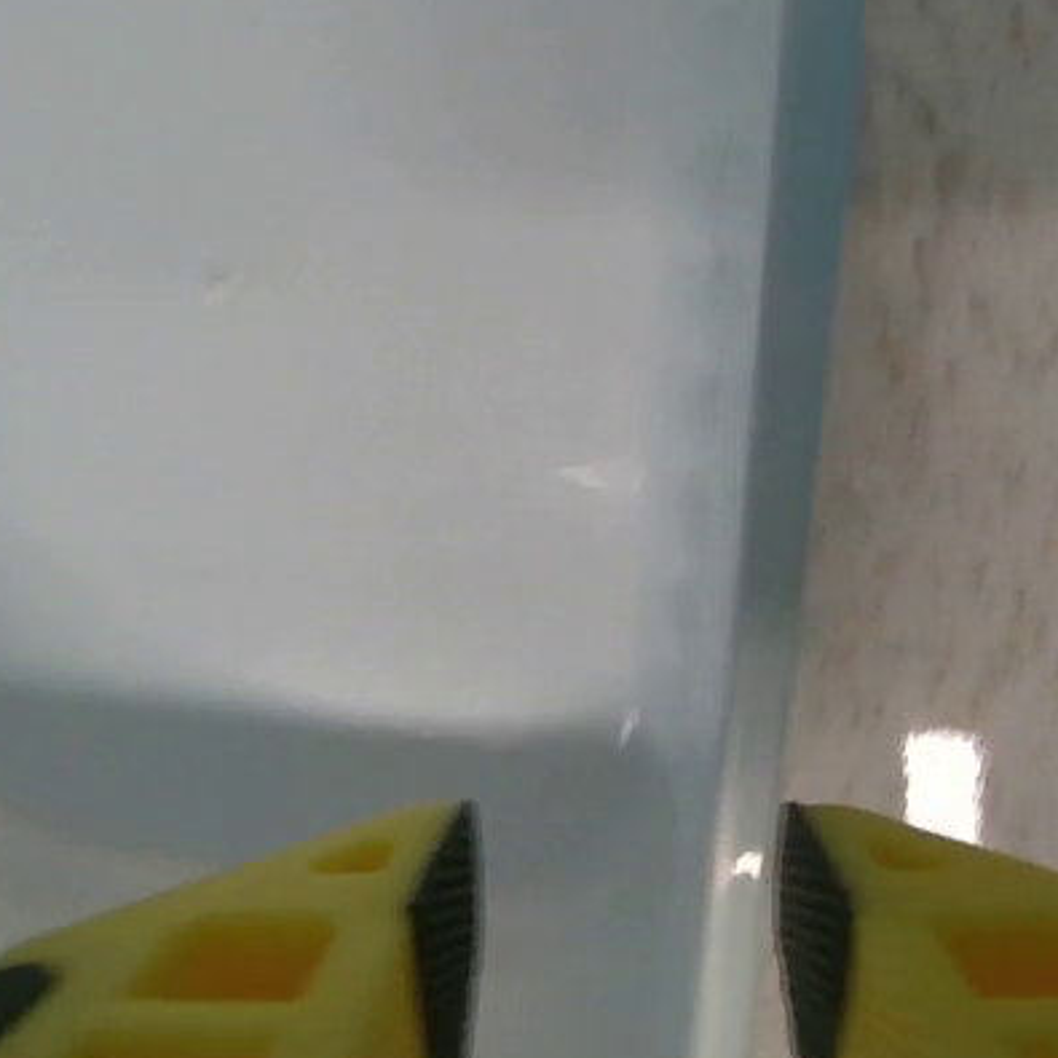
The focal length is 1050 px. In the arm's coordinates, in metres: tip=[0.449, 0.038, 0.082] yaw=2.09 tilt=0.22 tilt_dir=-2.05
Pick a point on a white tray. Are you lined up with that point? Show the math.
White tray: pixel (295, 220)
Spot straight below the gripper: (677, 571)
Gap right in the picture ~ -0.054 m
Gap up in the picture ~ 0.052 m
Picture right, in the arm's axes = (cos(yaw), sin(yaw)) = (cos(2.09), sin(2.09)) = (-0.496, 0.868)
Picture up, in the arm's axes = (-sin(yaw), cos(yaw)) = (-0.868, -0.496)
Move = gap right * picture right + gap up * picture up = -0.054 * (-0.496, 0.868) + 0.052 * (-0.868, -0.496) = (-0.018, -0.073) m
Goal = tip + move = (0.449, 0.038) + (-0.018, -0.073) = (0.431, -0.035) m
Length of the move = sqrt((-0.018)**2 + (-0.073)**2) = 0.075 m
Lined up (within 0.02 m)? 0.075 >= 0.02, so no
